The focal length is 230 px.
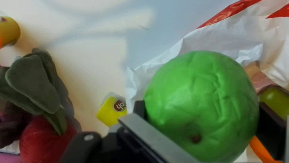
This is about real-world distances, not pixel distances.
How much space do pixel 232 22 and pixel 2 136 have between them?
321 mm

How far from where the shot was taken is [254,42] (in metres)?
0.259

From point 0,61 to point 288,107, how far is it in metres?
0.403

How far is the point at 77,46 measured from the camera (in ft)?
1.078

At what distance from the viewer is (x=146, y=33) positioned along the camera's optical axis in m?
0.302

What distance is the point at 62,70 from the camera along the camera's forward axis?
0.350 metres

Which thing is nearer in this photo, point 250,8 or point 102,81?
point 250,8

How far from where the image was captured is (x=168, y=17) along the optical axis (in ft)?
0.947

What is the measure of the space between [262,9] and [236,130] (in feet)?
0.582

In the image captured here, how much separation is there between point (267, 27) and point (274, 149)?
16.9cm

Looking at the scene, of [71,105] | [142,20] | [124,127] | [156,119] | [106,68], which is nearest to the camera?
[124,127]

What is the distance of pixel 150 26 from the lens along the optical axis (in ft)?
0.978

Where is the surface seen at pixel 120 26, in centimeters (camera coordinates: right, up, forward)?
(-3.1, 7.1, 30.5)

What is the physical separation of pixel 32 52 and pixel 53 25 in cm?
5.5

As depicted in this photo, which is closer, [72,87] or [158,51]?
[158,51]

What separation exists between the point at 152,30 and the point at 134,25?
0.077 feet

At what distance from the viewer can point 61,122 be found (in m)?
0.334

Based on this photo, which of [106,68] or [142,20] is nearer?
[142,20]

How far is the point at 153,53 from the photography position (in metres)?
0.313

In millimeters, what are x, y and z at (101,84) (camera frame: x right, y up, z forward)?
(-64, -4, 348)

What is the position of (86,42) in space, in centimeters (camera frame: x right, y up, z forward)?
(-8.0, 5.3, 32.4)

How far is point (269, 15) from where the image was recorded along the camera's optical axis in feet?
0.813

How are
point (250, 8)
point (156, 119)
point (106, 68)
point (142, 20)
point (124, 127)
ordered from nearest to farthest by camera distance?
point (124, 127), point (156, 119), point (250, 8), point (142, 20), point (106, 68)
